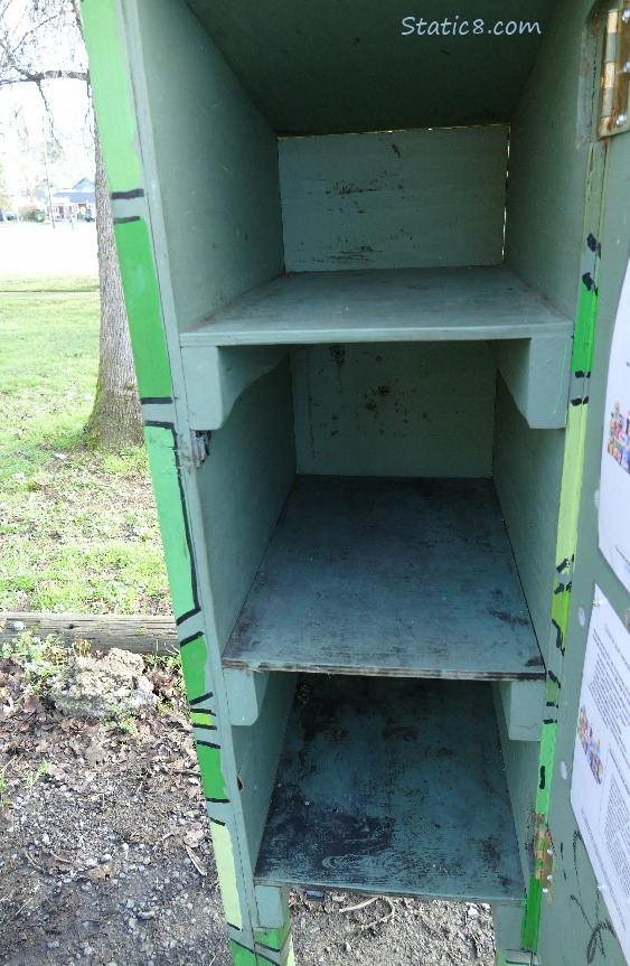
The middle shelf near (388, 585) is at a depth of 118.7 cm.
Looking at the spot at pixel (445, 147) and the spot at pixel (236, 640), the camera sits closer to the spot at pixel (236, 640).
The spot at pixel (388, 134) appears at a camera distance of 135.6 cm.
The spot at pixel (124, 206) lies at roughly 89.0 cm from the camera.
